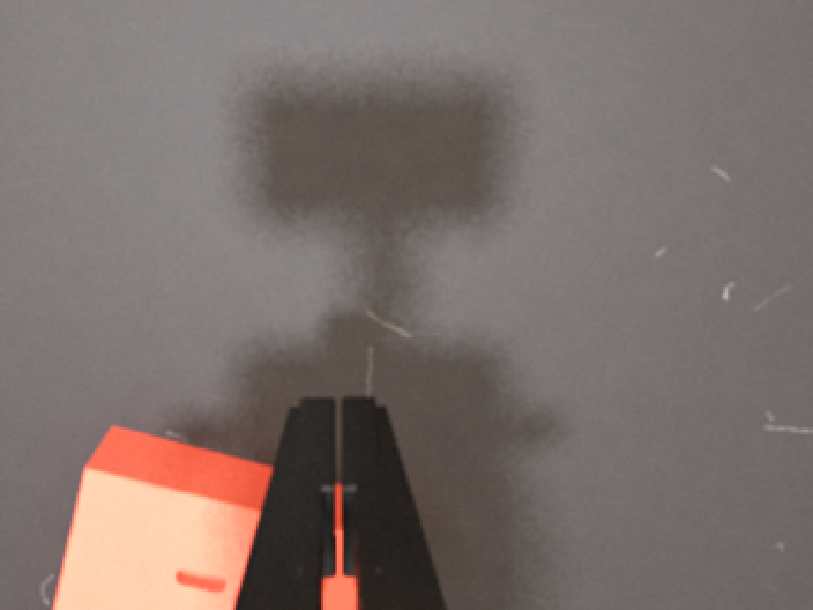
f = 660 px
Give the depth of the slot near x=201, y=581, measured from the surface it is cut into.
5 mm
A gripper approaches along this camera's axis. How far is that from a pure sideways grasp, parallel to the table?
71 degrees
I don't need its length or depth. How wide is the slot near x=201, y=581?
6 mm
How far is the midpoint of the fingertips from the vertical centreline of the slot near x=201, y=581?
97 mm
